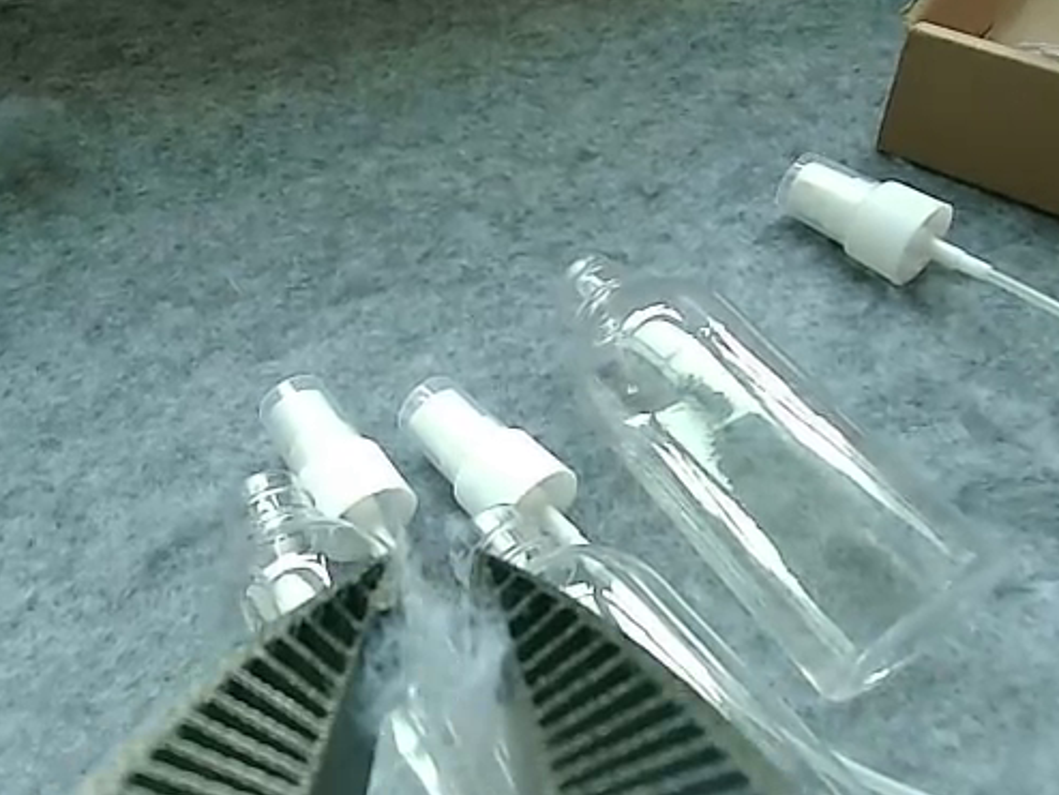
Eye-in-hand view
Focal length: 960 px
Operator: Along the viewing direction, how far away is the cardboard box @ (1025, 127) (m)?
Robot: about 0.259 m
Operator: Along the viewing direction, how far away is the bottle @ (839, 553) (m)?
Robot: about 0.213 m
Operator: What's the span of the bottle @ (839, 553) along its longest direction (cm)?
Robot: about 13.0 cm
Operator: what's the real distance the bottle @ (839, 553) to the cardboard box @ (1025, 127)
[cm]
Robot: about 13.6 cm
